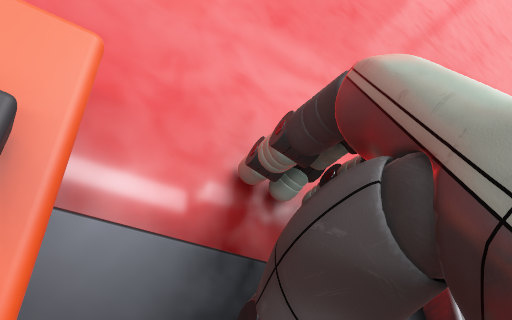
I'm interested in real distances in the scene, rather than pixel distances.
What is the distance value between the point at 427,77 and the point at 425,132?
2.3 cm

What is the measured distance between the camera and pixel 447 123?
3.53 inches

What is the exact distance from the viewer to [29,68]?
120mm

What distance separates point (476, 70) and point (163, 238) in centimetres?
59.4

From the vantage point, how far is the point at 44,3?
0.768ft

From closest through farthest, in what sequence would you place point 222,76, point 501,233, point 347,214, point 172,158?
1. point 501,233
2. point 347,214
3. point 172,158
4. point 222,76

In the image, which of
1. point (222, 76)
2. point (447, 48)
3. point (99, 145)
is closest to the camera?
point (99, 145)

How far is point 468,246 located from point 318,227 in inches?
1.31

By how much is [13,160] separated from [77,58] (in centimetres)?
4.2

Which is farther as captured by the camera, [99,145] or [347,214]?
[99,145]

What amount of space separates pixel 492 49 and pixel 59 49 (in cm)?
78.2

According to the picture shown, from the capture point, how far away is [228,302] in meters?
0.17

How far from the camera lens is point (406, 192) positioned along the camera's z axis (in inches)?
3.45

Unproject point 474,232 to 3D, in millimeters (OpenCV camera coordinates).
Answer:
(37, 12, 71)

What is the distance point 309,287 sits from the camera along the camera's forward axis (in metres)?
0.10

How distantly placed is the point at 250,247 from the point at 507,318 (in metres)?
0.17

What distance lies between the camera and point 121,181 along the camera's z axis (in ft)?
0.67

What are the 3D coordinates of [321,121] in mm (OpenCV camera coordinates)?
(26, -15, 169)

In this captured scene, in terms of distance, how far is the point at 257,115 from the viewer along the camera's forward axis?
0.938 feet

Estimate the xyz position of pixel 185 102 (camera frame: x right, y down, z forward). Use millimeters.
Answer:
(-42, -35, 255)

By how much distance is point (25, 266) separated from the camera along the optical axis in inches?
3.71

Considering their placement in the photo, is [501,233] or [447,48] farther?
[447,48]

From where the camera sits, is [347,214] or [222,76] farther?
[222,76]
